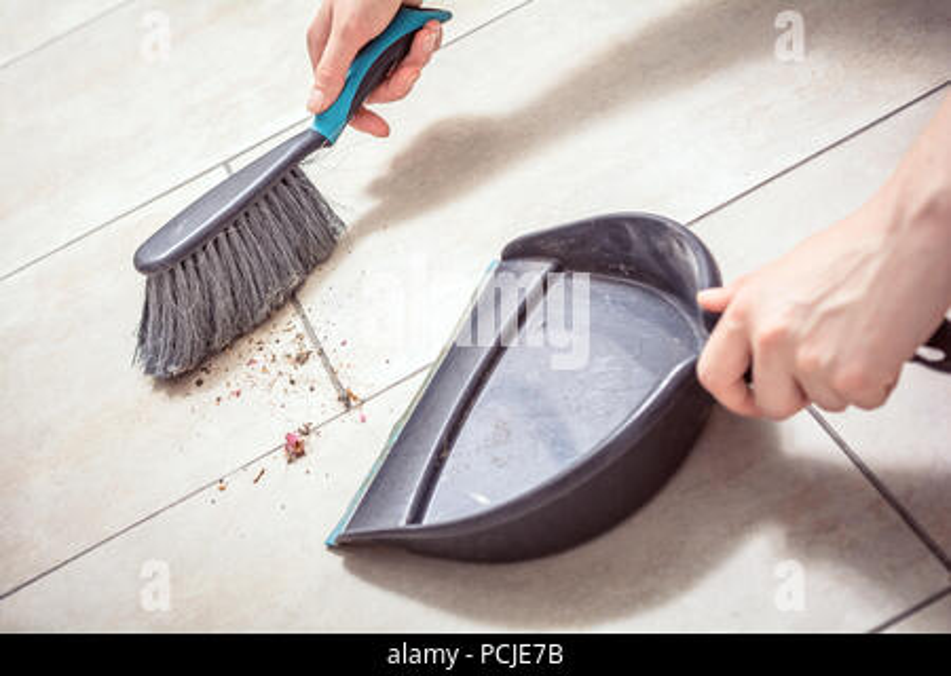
1. I need the length of the hand brush.
10.2 inches
2. What depth would a depth sensor at the camera report for the hand brush?
30.7 inches
